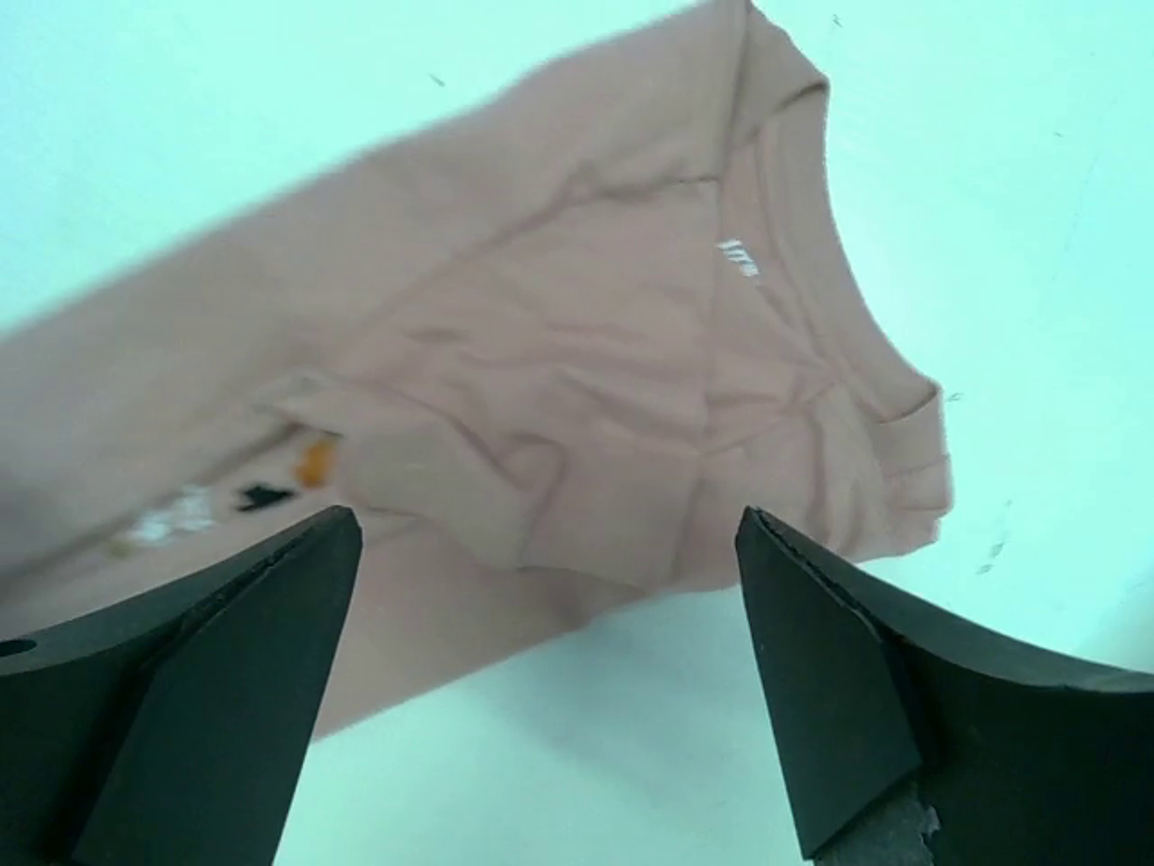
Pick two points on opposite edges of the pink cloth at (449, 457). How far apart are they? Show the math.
Actual size ~ 23.0 cm
Edge pixels: (343, 168), (519, 648)
Size in the image = sqrt((519 - 343)**2 + (648 - 168)**2) = 511 px
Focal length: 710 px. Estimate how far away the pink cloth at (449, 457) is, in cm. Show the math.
Distance from the camera = focal length * actual size / size in the image = 710 * 23.0 / 511 = 32.0 cm
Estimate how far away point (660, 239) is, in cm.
30.2
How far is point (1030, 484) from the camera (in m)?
0.290
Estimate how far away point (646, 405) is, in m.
0.306
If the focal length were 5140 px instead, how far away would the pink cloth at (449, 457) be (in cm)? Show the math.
Distance from the camera = focal length * actual size / size in the image = 5140 * 23.0 / 511 = 231.4 cm
